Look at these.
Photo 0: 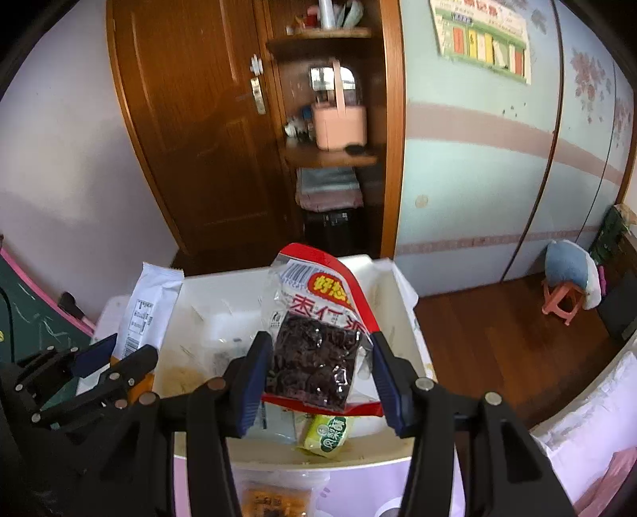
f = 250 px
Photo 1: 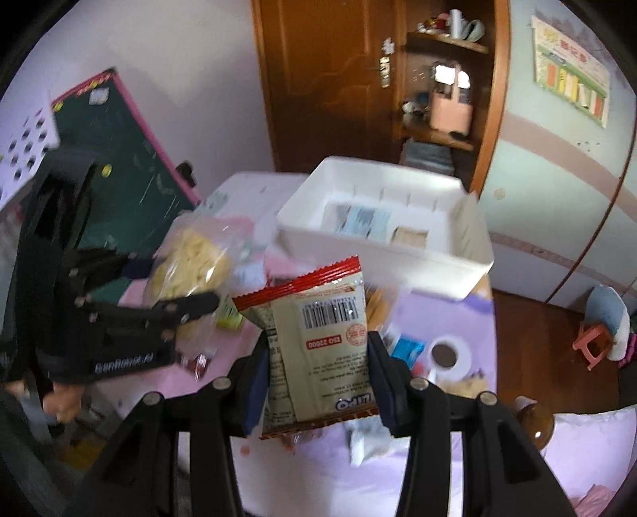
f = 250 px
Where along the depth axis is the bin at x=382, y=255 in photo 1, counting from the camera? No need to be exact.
roughly 315 mm
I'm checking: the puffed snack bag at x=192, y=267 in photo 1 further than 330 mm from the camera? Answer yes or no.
no
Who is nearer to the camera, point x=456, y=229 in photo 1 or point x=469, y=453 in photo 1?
point x=469, y=453 in photo 1
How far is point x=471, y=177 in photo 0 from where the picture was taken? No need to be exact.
roughly 686 mm
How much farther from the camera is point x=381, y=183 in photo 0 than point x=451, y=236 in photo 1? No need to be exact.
295 mm
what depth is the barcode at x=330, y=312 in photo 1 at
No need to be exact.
roughly 108 mm
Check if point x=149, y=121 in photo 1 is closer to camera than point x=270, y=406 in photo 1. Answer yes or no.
no
